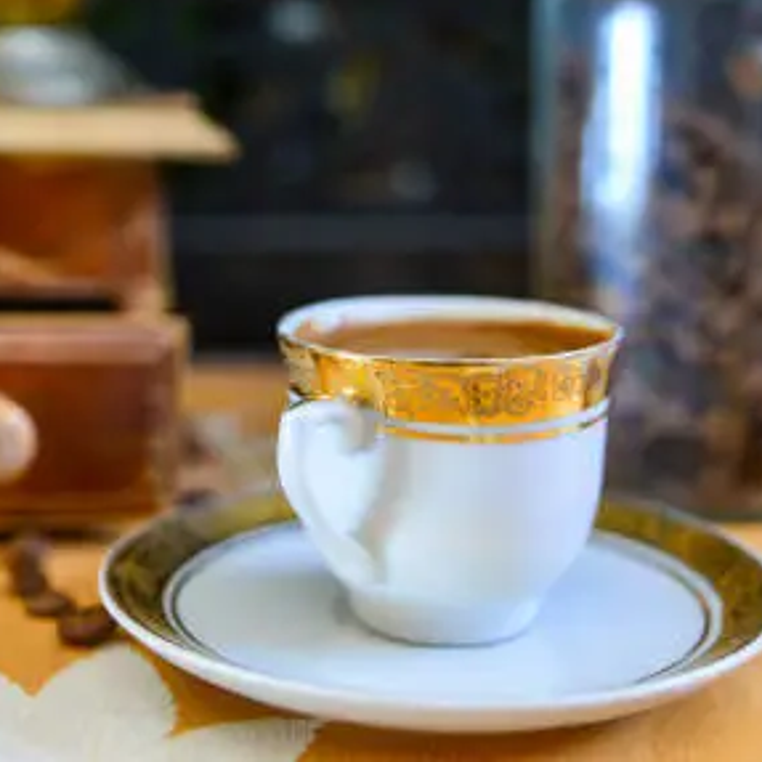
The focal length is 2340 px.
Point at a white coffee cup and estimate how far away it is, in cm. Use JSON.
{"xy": [444, 457], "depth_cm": 42.2}
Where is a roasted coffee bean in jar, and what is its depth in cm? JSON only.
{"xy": [723, 142], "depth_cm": 52.4}
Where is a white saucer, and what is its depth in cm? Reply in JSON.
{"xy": [357, 675], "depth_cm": 42.1}
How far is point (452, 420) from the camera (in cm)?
42.1
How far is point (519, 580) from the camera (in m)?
0.430
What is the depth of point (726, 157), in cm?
52.4
